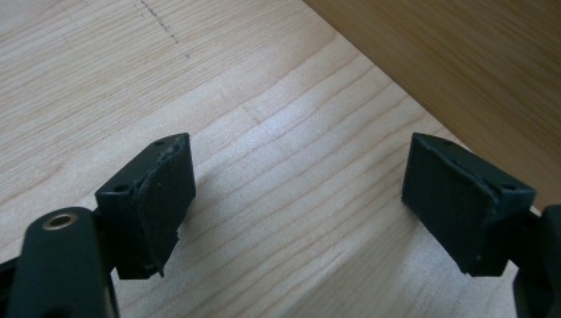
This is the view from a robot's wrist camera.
Input: Pick the nearer of pixel (429, 106) and the box wall at pixel (462, 60).
Output: I'd say the box wall at pixel (462, 60).
Input: Pick the nearer of pixel (135, 73) and pixel (396, 255).
Output: I'd say pixel (396, 255).
Input: Pick the nearer of pixel (127, 233) and pixel (473, 142).
Output: I'd say pixel (127, 233).
